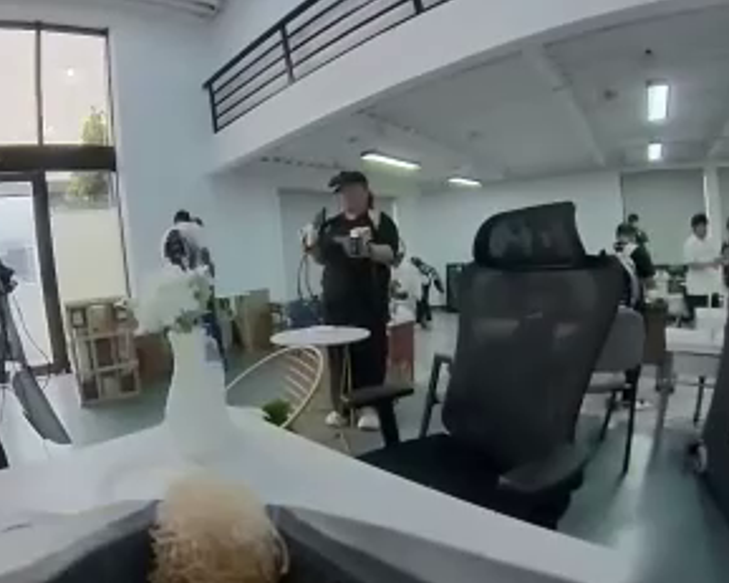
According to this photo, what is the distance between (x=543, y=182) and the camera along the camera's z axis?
572.3 centimetres

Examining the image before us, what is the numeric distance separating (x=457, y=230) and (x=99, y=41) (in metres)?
5.992

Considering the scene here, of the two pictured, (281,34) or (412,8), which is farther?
(281,34)

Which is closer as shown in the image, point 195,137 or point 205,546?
point 205,546

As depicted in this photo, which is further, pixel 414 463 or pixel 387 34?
pixel 387 34

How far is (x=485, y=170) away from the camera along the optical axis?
5829 mm

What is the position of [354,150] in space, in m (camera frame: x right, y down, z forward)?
(-0.072, -1.903, 5.146)

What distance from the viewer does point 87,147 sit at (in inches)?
135.07

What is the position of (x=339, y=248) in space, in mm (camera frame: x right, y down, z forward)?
(-130, -231, 2084)

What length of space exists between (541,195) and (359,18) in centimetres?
381.4

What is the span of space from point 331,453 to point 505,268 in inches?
32.79

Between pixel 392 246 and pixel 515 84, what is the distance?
233.6 centimetres

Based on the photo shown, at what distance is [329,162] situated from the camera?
5.656 meters

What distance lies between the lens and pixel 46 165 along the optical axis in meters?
3.061

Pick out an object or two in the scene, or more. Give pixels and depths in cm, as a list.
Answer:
- soft bristly brush (215, 559): 6.6 cm

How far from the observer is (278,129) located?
3.678 metres

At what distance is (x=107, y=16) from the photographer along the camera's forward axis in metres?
3.387

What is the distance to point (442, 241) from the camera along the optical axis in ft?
22.163
